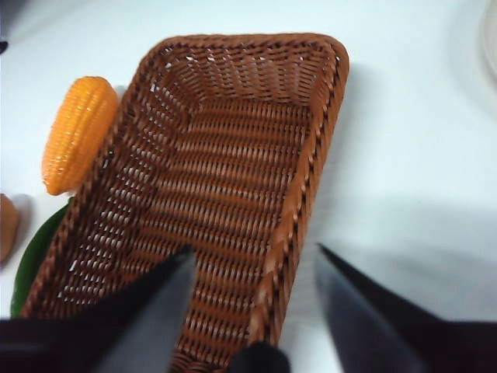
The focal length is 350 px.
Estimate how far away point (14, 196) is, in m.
0.413
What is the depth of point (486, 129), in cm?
28.0
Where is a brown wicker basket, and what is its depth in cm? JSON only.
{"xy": [210, 162], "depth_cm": 33.4}
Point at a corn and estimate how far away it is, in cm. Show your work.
Pixel: (87, 112)
Opposite edges: (49, 193), (103, 78)
Apparent size = √((103 − 49)² + (193 − 78)²) = 127 px
Physical size ≈ 13.3 cm
Depth = focal length × physical size / apparent size = 350 × 13.3 / 127 = 36.7 cm
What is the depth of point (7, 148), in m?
0.456
